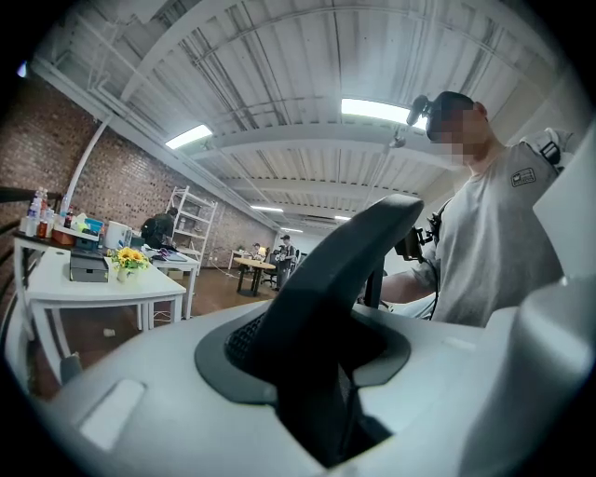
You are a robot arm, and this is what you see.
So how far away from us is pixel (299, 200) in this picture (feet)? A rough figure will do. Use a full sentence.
The image puts pixel (299, 200) at a depth of 16 ft.

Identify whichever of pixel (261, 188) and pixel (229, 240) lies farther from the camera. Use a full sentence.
Given pixel (261, 188) and pixel (229, 240), the farther one from the lens is pixel (229, 240).

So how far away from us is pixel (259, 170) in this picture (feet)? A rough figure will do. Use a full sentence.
From the lens, pixel (259, 170) is about 11 ft away.

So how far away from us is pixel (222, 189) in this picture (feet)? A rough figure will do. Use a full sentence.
Along the camera's viewing axis, pixel (222, 189) is 13 ft out.

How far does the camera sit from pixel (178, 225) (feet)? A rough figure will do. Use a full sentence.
Pixel (178, 225) sits 9 ft from the camera.

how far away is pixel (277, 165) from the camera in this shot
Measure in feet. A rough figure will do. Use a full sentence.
The distance between the lens and pixel (277, 165) is 10 ft.

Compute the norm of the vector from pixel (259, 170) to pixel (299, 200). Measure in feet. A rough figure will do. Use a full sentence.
The estimated distance from pixel (299, 200) to pixel (259, 170) is 6 ft.

